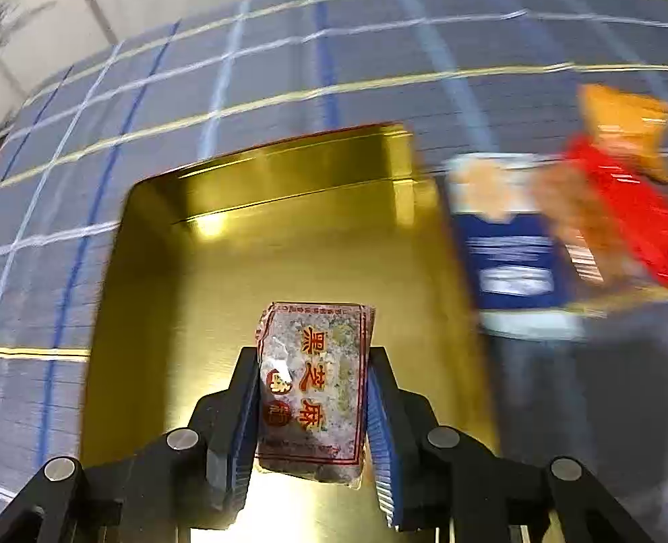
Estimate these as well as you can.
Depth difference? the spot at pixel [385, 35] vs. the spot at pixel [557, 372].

approximately 7.0 inches

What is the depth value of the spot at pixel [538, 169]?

approximately 8.3 inches

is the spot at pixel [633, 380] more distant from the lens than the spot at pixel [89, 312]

nope

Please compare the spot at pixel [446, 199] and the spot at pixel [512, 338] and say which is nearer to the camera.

the spot at pixel [512, 338]

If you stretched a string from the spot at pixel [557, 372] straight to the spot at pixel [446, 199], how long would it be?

approximately 4.7 inches

